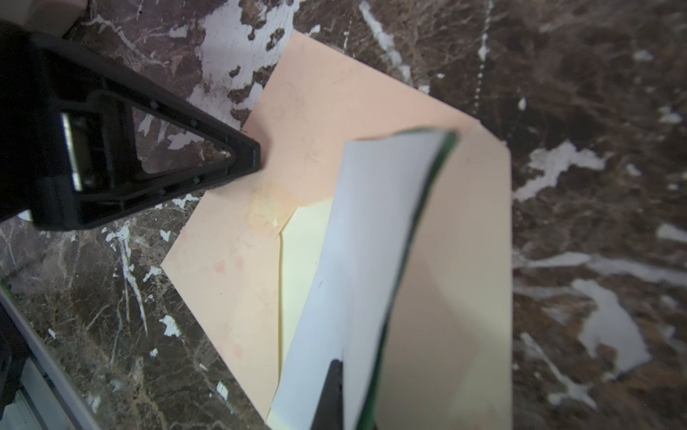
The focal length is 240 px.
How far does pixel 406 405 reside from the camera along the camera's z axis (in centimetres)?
9.4

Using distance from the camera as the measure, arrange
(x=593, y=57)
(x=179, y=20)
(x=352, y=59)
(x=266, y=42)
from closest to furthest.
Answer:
(x=593, y=57), (x=352, y=59), (x=266, y=42), (x=179, y=20)

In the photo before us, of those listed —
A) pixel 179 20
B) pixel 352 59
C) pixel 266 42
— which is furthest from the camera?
pixel 179 20

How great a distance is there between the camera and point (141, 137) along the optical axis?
7.42 inches

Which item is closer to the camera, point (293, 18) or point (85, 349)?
point (293, 18)

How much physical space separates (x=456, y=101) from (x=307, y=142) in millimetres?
72

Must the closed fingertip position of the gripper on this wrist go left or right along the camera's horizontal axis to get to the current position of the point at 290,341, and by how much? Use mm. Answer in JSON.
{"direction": "left", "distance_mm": 24}

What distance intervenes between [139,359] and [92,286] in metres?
0.081

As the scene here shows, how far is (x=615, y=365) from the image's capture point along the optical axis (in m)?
0.074

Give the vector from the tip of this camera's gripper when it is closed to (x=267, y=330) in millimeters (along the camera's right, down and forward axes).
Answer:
(-37, 5, 29)

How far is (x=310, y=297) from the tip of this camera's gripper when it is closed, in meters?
0.028

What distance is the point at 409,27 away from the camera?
0.112 m

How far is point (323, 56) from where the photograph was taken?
0.423ft

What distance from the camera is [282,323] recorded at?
0.120 metres

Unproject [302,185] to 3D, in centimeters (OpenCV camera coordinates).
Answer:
(-2.0, -1.5, 12.4)

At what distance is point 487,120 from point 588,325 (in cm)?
7.4

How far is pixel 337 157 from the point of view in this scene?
11.8cm

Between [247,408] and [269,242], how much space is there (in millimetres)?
81

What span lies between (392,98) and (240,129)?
0.092 meters

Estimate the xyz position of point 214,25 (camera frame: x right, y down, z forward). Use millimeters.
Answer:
(-89, -124, 168)

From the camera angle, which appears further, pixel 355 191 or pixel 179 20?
pixel 179 20

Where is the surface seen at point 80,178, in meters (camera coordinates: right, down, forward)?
(-0.103, -0.014, 0.094)

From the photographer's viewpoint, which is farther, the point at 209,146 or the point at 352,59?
the point at 209,146

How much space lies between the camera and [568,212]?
0.083 m

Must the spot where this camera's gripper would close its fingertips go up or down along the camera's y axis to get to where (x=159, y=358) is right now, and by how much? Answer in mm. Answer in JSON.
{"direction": "down", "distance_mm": 35}

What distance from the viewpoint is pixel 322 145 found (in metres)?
0.122
